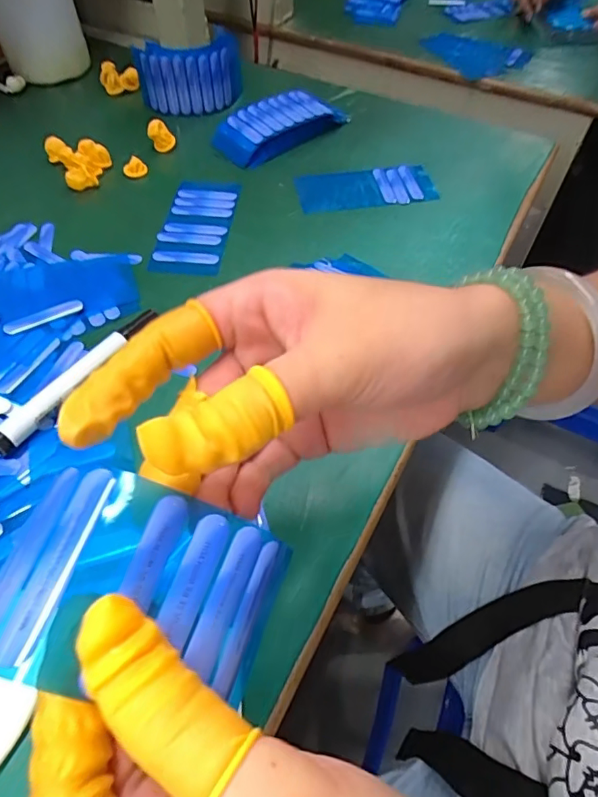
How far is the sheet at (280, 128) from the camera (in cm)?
47.6
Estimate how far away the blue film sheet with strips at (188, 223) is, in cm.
40.9
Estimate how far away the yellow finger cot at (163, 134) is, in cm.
46.8
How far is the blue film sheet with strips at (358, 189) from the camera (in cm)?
43.9
